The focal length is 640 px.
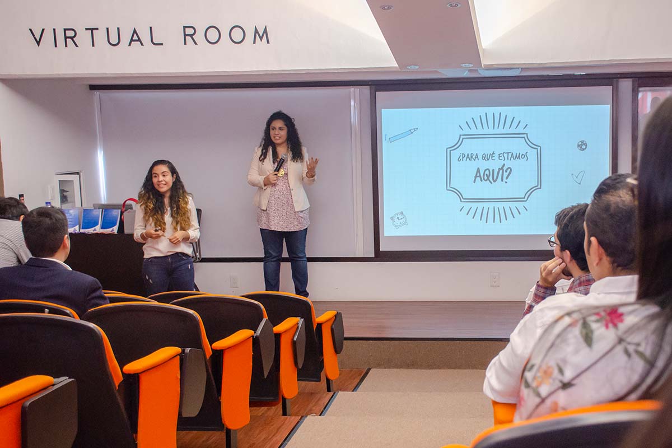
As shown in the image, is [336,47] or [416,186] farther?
[416,186]

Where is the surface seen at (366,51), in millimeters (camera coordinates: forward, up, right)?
(4820, 1297, 230)

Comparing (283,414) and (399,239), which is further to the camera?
(399,239)

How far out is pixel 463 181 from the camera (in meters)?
6.13

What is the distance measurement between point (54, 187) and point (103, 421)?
410cm

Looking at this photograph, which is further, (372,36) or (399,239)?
(399,239)

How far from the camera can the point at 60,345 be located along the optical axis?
2008mm

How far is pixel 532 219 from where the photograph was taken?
6.09 metres

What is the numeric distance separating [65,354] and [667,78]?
5680 millimetres

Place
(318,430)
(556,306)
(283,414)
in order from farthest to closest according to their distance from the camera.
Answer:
(283,414) > (318,430) > (556,306)

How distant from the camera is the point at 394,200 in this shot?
622cm

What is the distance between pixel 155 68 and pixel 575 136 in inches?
149

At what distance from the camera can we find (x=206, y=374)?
2543mm

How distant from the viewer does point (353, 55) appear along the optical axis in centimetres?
482

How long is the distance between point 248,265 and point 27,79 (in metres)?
2.58

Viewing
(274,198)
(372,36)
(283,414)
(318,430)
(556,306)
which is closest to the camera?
(556,306)

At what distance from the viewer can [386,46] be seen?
4801 mm

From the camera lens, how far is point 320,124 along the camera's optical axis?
20.6 feet

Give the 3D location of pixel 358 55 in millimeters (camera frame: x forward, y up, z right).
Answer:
(4820, 1268, 167)

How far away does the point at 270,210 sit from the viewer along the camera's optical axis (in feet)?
18.9

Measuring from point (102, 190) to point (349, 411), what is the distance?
4.17 metres

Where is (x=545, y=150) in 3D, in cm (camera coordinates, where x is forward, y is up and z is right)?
(601, 69, 197)

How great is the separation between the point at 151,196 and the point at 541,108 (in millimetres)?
3647
